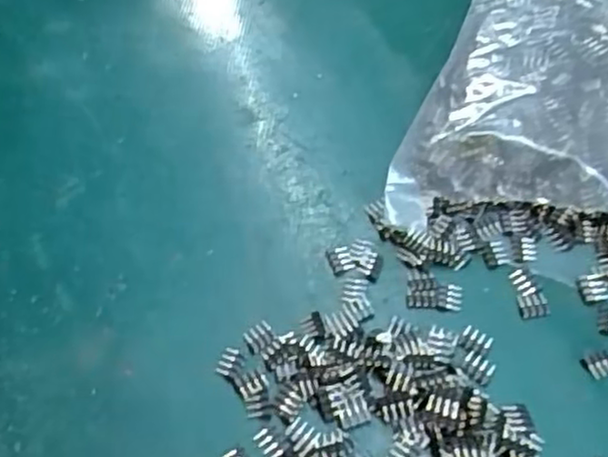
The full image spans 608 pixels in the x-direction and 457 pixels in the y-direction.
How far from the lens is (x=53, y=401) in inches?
8.79

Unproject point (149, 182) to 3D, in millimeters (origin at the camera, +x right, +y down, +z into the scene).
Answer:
(-62, -18, 276)

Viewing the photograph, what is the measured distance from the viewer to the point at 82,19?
12.84 inches

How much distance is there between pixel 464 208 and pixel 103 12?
197 mm

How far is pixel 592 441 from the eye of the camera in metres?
0.221

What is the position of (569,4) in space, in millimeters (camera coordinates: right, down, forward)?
(110, -93, 289)

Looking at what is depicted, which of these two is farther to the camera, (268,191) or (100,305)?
(268,191)

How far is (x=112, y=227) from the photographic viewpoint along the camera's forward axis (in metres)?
0.261

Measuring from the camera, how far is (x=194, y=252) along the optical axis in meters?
0.256

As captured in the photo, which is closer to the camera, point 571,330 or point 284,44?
point 571,330

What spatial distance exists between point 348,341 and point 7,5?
23.8 centimetres

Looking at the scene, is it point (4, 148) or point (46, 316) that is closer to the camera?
point (46, 316)

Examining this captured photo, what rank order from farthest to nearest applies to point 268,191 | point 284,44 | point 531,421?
1. point 284,44
2. point 268,191
3. point 531,421

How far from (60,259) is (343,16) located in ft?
0.576

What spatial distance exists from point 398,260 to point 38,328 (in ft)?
0.416

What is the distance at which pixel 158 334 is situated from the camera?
0.237 metres

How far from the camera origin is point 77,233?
0.848 feet

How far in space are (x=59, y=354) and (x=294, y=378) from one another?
7.8cm

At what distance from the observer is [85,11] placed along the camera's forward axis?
1.083ft

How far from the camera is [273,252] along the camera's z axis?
10.12 inches

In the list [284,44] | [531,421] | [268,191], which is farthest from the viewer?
[284,44]

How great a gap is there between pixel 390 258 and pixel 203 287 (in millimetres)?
68

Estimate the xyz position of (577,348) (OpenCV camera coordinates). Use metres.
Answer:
(0.088, 0.038, 0.238)
